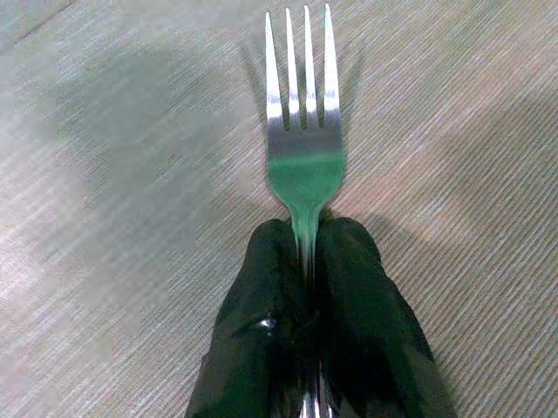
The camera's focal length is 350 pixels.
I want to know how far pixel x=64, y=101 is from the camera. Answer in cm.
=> approximately 13.8 centimetres
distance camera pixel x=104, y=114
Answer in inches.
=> approximately 5.2 inches
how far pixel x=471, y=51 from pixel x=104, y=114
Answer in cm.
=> approximately 13.7 centimetres
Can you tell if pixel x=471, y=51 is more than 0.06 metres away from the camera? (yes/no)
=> yes
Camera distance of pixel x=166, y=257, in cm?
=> approximately 10.8 centimetres
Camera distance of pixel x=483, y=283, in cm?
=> approximately 9.7 centimetres
